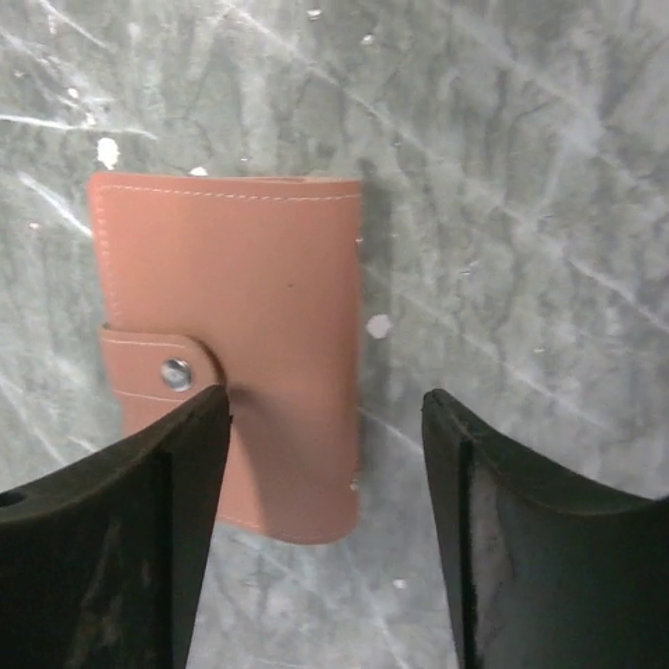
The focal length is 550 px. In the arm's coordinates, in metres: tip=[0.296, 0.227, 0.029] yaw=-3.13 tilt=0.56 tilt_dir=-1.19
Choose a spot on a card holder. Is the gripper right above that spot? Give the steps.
Card holder: at (239, 349)
Spot straight below the gripper: (335, 392)
Offset right in the picture ≈ -0.026 m
Offset up in the picture ≈ 0.011 m
Picture right, in the arm's axes = (cos(yaw), sin(yaw)) = (cos(-3.13), sin(-3.13)) = (-1.000, -0.012)
Picture up, in the arm's axes = (-sin(yaw), cos(yaw)) = (0.012, -1.000)
Move = offset right × picture right + offset up × picture up = -0.026 × (-1.000, -0.012) + 0.011 × (0.012, -1.000) = (0.026, -0.011) m
Target = tip + move = (0.296, 0.227) + (0.026, -0.011) = (0.322, 0.216) m
Distance to move = √(0.026² + (-0.011)²) = 0.028 m
Lined up (within 0.02 m)? 0.028 ≥ 0.02, so no
